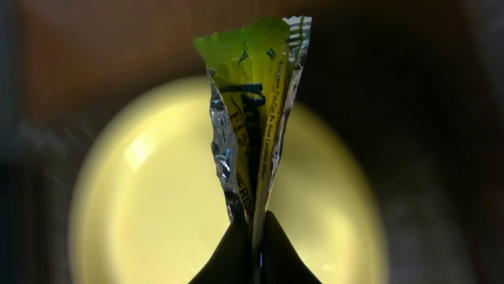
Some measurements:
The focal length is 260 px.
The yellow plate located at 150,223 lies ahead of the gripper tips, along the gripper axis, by 6.0 cm.
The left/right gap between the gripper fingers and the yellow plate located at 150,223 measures 6.7 cm to the left.
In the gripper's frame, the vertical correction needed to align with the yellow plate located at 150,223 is 5.0 cm down.
